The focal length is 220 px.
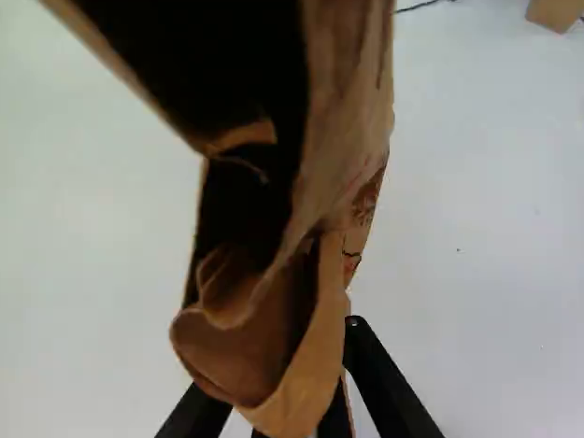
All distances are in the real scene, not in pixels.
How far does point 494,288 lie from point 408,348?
0.351 metres

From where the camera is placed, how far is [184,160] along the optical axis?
0.949m

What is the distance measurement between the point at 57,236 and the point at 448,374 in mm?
1508

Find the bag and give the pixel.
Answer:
[344, 134]

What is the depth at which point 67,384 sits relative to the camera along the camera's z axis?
751 mm

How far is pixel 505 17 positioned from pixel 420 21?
1.354 ft

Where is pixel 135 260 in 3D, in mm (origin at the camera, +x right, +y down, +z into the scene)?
(-589, 155, 852)

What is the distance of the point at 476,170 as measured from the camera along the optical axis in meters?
0.808

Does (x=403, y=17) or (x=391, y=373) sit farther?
(x=403, y=17)

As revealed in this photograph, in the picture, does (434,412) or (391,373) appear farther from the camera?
(434,412)

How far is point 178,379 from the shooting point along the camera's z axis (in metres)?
0.720

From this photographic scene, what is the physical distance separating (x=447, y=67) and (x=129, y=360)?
1.683 m

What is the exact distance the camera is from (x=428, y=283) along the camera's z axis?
2.355 feet

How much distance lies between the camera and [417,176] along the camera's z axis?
2.713ft

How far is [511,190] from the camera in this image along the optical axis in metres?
0.774

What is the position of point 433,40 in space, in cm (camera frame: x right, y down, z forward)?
(63.8, -80.8, 99.5)

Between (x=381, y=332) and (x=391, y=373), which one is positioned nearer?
(x=391, y=373)

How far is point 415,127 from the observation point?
0.883 meters
